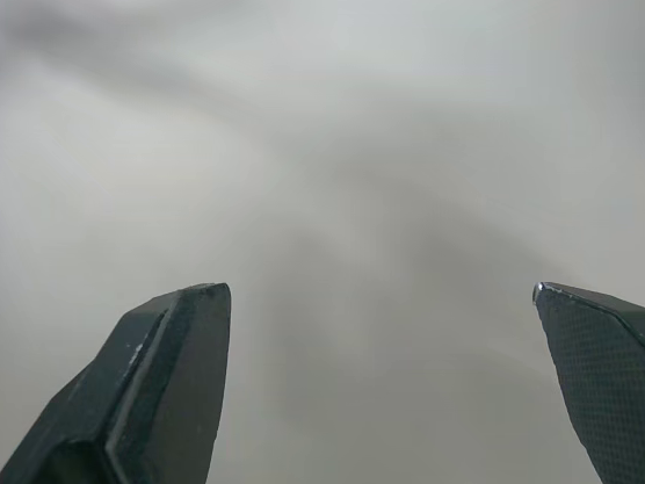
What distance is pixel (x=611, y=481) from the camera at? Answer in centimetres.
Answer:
Roughly 7.0 cm.
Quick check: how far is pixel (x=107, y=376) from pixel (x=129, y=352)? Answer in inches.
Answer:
approx 0.2 in
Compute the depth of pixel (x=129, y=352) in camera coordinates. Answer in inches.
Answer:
Pixel (x=129, y=352) sits about 2.6 in away.
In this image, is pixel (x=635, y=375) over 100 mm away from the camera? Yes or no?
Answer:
no
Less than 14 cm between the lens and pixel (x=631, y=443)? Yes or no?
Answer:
yes
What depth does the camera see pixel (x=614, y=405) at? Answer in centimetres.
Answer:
It's roughly 7.0 cm from the lens.
